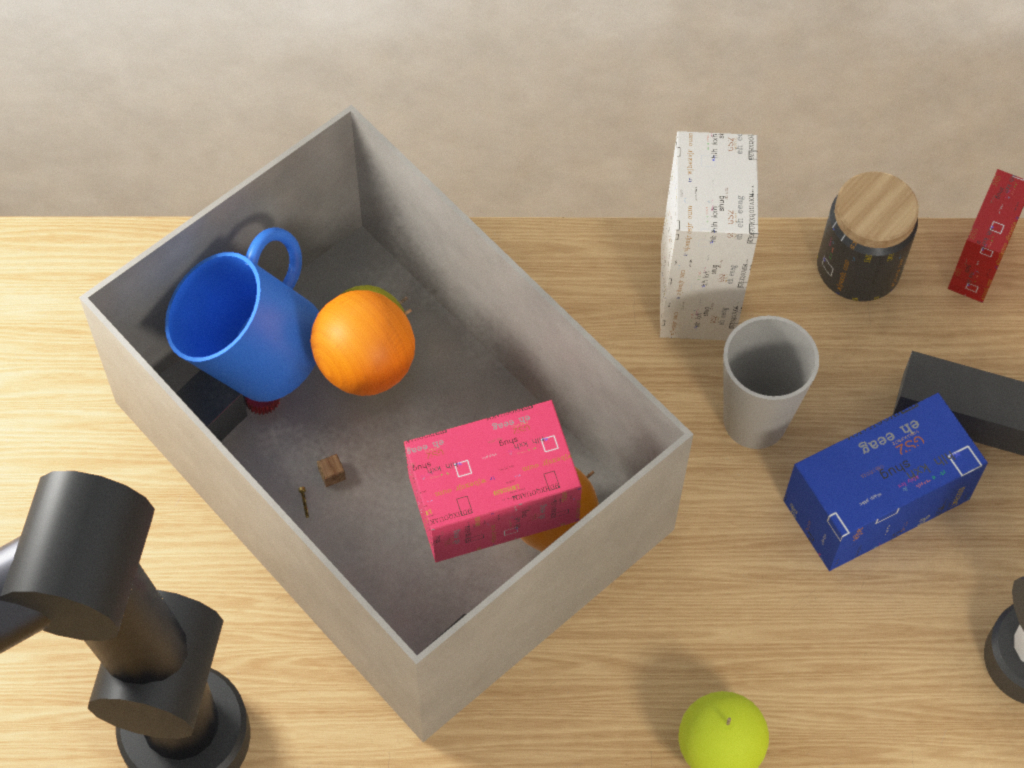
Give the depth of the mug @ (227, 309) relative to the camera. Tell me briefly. About 5ft.
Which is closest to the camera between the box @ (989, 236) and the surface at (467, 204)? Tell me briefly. The box @ (989, 236) is closest.
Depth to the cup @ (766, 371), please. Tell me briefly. Depth: 5ft.
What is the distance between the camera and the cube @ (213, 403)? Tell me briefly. About 5ft from the camera.
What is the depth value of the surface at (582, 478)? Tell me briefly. It's about 5ft away.
